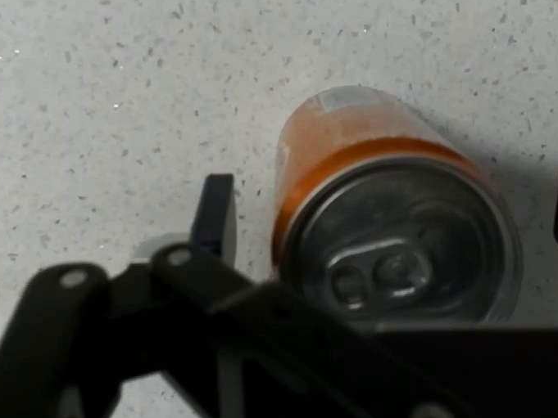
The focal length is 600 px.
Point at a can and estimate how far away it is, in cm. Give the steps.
Position in the image: (396, 250)
Edge pixels: (275, 204), (503, 204)
Apparent size = 503 - 275 = 228 px
Actual size ≈ 5.0 cm
Depth = focal length × actual size / apparent size = 600 × 5.0 / 228 = 13.2 cm
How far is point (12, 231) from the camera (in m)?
0.239
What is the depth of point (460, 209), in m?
0.131
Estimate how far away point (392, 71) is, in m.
0.228
